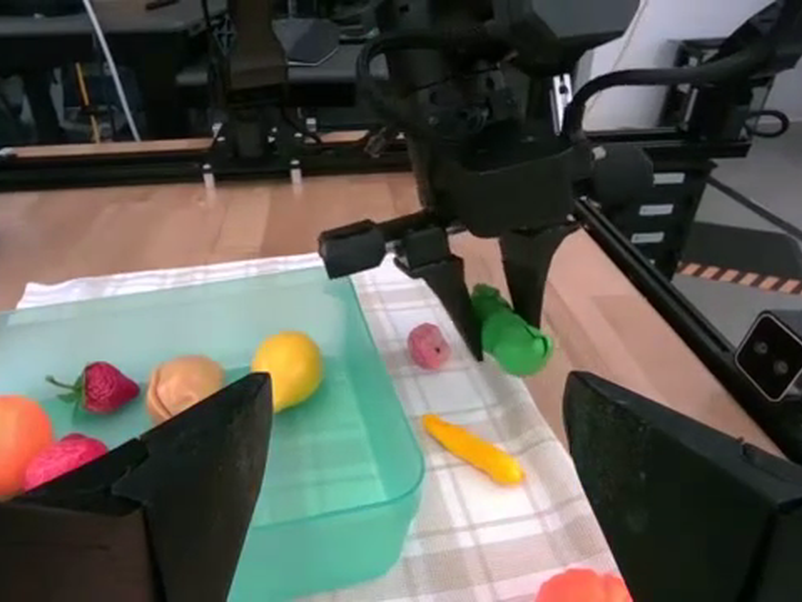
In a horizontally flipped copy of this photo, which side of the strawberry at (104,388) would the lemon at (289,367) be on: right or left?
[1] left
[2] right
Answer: [1] left
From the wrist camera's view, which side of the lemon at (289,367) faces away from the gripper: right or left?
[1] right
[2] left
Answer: [2] left
